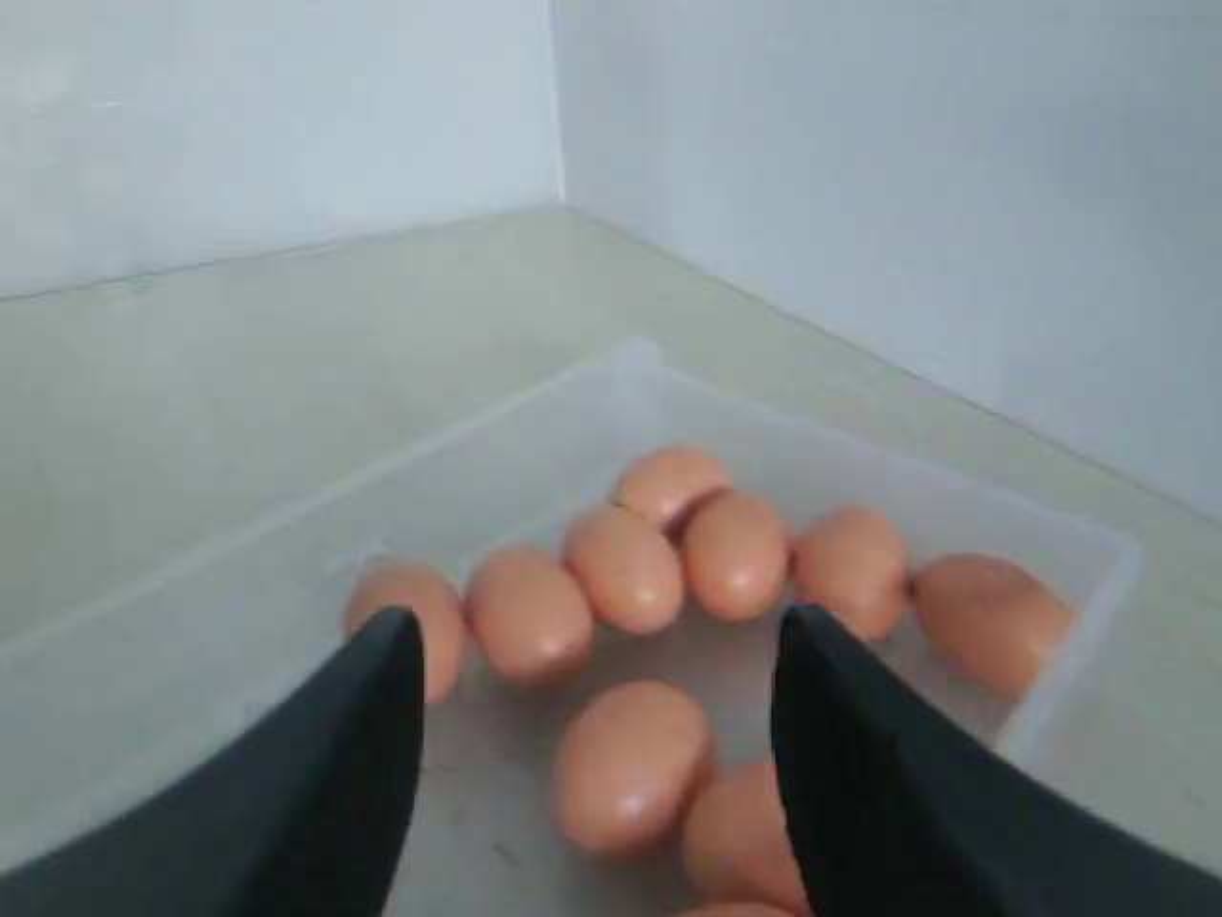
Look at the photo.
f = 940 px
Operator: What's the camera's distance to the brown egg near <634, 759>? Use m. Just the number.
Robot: 0.268
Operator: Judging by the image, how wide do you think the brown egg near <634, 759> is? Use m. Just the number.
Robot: 0.043
